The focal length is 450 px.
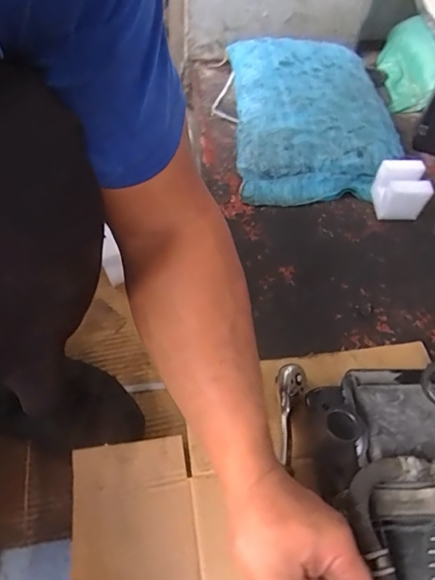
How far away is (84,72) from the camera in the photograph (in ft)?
0.77

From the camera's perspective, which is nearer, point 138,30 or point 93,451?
point 138,30

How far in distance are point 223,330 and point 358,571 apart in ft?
0.64

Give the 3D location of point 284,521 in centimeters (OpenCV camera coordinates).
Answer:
(4.7, 16.2, 31.2)

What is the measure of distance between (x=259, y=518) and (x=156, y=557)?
161mm

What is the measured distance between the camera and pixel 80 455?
47.3 cm

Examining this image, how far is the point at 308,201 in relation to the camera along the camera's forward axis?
0.71 m

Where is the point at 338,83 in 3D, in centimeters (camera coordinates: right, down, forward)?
(21.3, -36.4, 78.5)

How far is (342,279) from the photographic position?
617 millimetres

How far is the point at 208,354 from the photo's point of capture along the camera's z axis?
345 millimetres

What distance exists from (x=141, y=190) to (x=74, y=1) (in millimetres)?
118

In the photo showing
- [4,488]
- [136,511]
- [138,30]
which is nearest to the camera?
[138,30]

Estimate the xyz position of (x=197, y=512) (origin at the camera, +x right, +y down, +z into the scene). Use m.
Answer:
(-0.020, 0.218, 0.437)

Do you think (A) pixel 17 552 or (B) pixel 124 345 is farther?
(B) pixel 124 345

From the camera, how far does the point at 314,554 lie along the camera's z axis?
305mm

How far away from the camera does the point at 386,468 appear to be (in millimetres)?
380

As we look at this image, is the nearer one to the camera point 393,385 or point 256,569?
point 256,569

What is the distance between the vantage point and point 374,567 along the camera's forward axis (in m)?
0.33

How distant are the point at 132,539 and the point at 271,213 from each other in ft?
1.57

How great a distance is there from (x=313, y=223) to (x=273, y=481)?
0.45 m

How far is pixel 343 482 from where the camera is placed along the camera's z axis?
0.41 metres

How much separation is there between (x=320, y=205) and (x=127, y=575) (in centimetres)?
55.6

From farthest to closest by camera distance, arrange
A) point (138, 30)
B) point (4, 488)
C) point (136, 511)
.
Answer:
point (4, 488) > point (136, 511) > point (138, 30)
